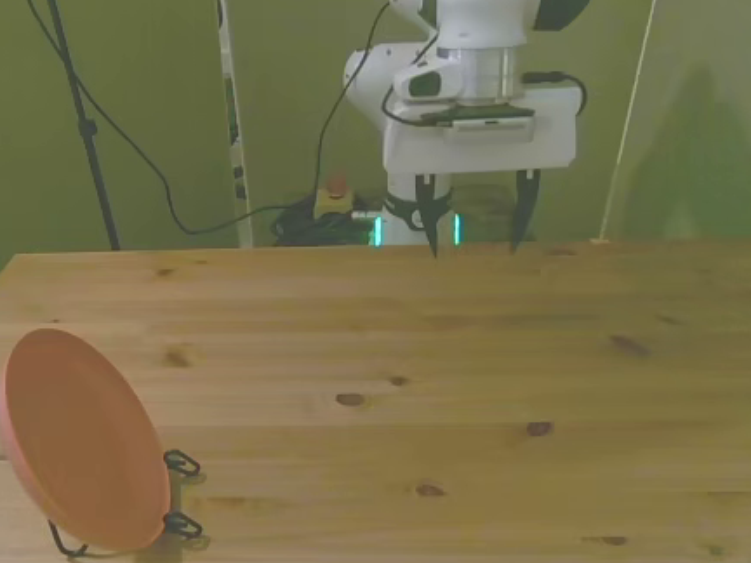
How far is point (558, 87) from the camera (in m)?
0.677
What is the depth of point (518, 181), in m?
0.713
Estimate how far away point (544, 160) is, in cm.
69.5
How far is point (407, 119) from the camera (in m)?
0.679
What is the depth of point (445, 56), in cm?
65.0
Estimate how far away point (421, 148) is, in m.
0.696
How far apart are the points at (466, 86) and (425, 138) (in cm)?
6.9
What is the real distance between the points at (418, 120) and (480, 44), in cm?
9.4
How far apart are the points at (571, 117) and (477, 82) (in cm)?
10.9
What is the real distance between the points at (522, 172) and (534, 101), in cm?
7.4
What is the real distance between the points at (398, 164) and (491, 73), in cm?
12.6
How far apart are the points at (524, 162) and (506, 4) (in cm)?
15.7
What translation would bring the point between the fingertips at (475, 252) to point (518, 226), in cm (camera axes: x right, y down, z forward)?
4.1, -2.6, -2.8
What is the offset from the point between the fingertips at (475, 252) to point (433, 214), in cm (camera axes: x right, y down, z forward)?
-5.2, -4.0, -2.9
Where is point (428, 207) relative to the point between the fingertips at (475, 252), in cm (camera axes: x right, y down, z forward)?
-5.8, -4.7, -3.2
